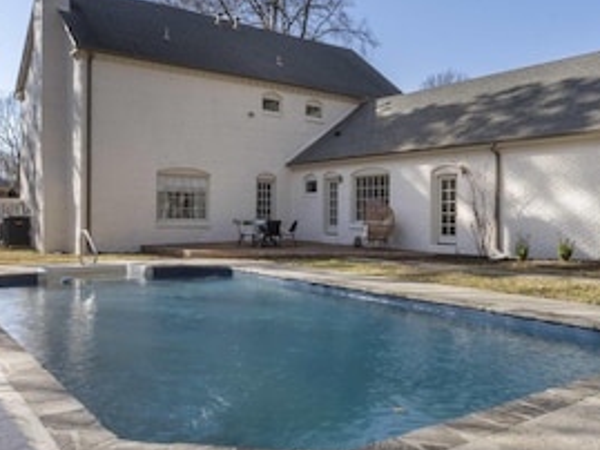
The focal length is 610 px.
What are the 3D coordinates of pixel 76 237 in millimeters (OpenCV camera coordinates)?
(-5671, 330, 16184)

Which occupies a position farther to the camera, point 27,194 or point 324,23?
point 324,23

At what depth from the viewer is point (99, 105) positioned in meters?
16.1

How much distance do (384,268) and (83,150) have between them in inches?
334

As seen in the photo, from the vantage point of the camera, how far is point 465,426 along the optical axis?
3.14 m

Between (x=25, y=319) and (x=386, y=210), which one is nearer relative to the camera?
(x=25, y=319)

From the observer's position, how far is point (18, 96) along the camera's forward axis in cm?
2311

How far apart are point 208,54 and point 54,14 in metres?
4.17

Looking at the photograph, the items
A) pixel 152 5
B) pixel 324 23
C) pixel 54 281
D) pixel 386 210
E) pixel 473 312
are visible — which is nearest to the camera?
pixel 473 312

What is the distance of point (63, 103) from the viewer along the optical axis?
16931 mm

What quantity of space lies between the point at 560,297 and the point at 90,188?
39.7 ft

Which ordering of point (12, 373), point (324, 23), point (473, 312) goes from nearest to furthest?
1. point (12, 373)
2. point (473, 312)
3. point (324, 23)

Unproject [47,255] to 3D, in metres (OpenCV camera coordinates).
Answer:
(-6.22, 0.77, 15.73)

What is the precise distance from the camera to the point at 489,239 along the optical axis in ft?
47.1

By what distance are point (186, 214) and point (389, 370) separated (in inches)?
502

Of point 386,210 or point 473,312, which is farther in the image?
point 386,210

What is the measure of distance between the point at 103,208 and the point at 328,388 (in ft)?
40.4

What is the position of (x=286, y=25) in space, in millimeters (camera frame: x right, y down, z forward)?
(-459, -8914, 27453)

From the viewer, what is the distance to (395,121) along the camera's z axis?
18255mm

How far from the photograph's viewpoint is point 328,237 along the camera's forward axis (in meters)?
18.6

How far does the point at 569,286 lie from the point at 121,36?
529 inches

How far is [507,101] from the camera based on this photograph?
15737mm

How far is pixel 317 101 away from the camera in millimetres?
20480
